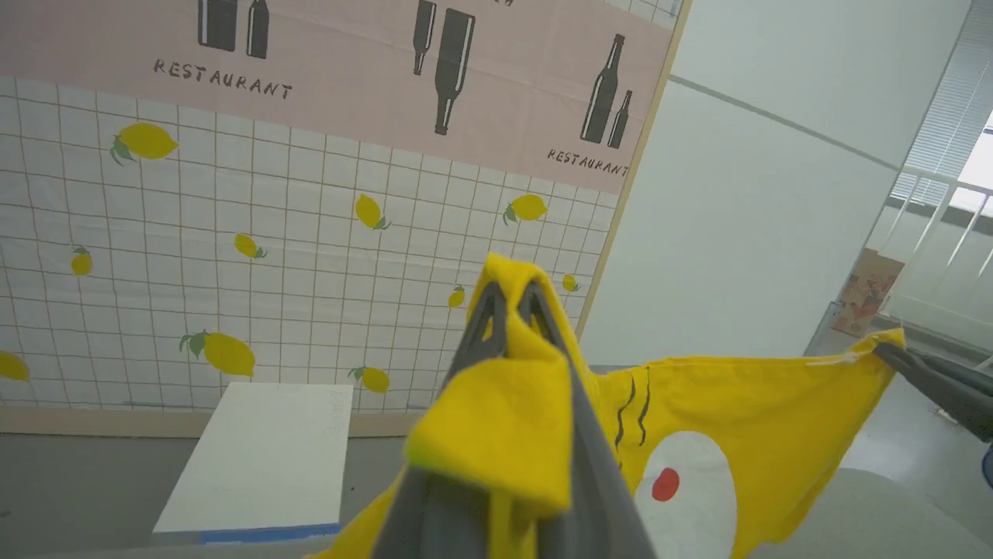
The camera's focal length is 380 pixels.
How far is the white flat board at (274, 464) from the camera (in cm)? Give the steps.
Physical size ≈ 22.3 cm
Endpoints: (186, 462), (344, 467)
Size in the image = √((344 - 186)² + (467 - 462)²) = 158 px
Depth = focal length · physical size / size in the image = 380 · 22.3 / 158 = 53.6 cm
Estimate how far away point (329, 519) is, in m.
0.503
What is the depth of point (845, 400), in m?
0.253
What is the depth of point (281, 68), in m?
0.521
